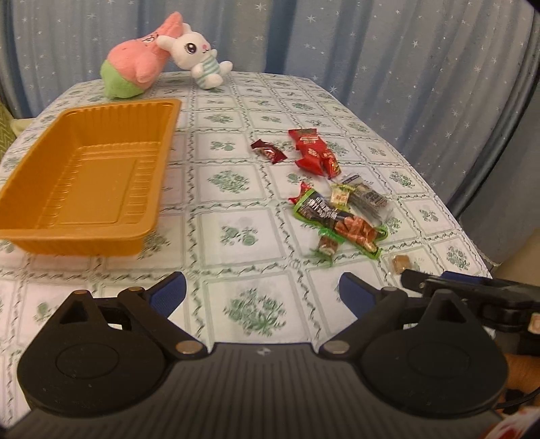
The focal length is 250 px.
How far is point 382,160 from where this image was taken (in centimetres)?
42.9

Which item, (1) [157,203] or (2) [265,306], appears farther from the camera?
(2) [265,306]

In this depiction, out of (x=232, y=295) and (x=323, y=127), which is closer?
(x=232, y=295)

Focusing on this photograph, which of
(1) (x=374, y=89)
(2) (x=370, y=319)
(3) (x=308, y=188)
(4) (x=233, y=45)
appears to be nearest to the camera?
(2) (x=370, y=319)

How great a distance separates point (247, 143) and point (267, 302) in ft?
0.849

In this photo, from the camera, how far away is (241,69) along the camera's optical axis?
2.324ft

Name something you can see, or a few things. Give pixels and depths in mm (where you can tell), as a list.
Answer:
- pink-and-green plush (135, 71): 400 mm
- clear-wrapped brown candy (400, 263)
- empty orange plastic tray (84, 176): 285 mm
- white rabbit plush (199, 56): 471 mm
- green-edged sausage pack (341, 221): 269 mm

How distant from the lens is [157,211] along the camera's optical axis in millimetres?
186

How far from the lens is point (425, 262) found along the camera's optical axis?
269 millimetres

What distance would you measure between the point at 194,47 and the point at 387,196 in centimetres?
49.2

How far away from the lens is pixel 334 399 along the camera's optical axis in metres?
0.041

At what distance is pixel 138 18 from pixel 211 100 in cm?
58.4

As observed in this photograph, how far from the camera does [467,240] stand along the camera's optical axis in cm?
30.9

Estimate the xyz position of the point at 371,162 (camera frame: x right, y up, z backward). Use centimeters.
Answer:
(19.3, 9.1, -41.3)

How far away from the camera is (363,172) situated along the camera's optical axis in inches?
15.25

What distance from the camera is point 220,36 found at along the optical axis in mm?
681

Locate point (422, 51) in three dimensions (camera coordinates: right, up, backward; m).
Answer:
(0.556, 0.565, -0.605)

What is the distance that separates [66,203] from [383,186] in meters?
0.460
